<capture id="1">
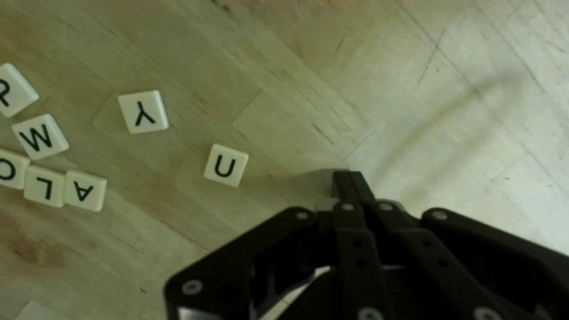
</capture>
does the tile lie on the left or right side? left
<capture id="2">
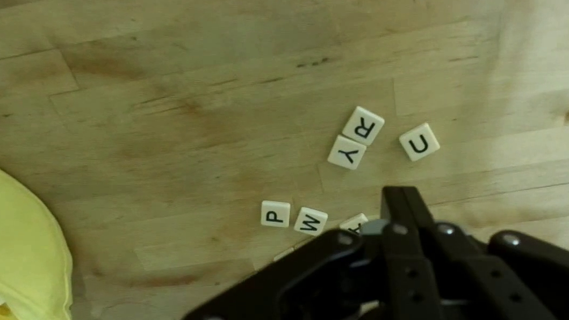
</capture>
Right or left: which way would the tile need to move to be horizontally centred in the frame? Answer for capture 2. left
